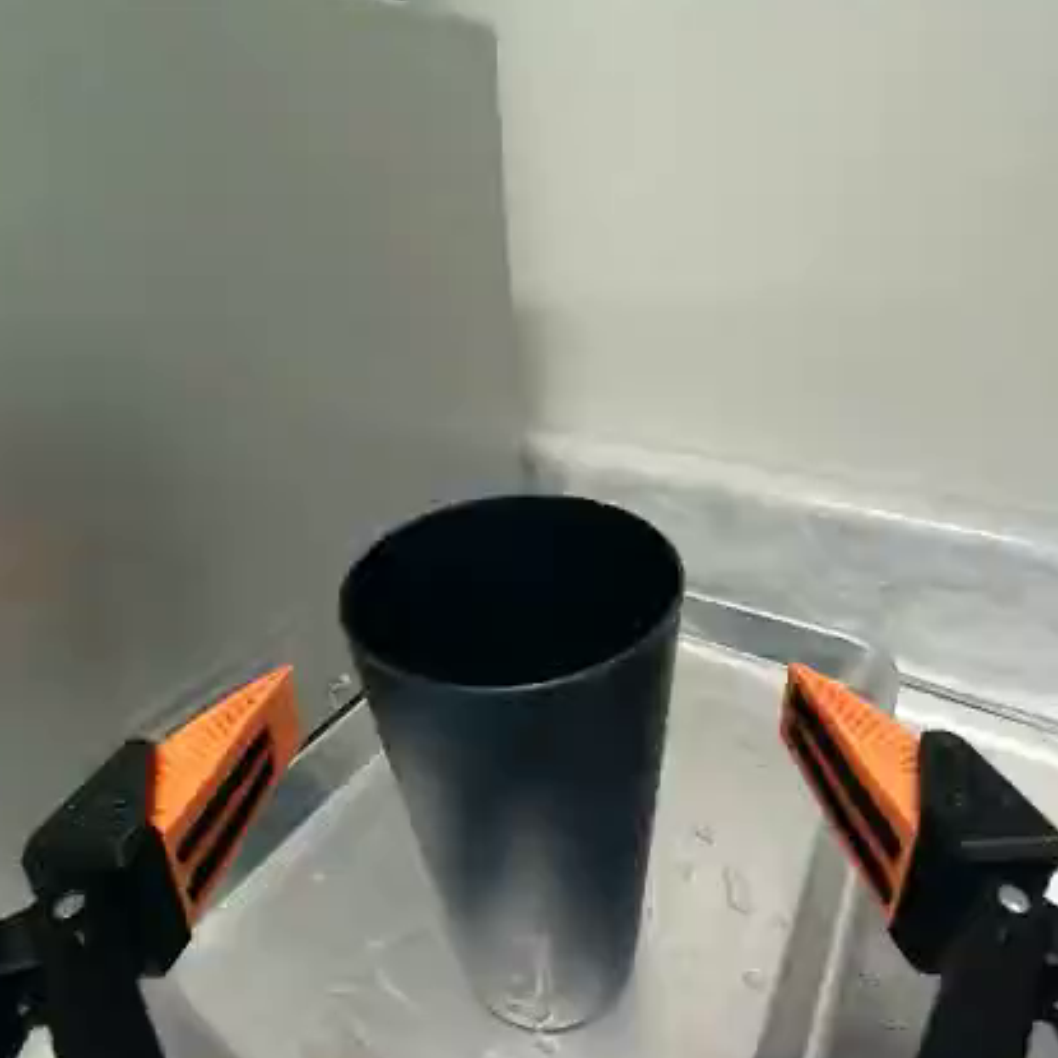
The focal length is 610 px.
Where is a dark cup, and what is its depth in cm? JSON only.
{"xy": [526, 799], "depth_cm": 13.9}
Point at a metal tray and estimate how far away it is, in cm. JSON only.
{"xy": [717, 865], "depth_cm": 25.3}
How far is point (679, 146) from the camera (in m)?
0.33
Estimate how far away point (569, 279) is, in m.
0.40
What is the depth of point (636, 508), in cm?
41.2
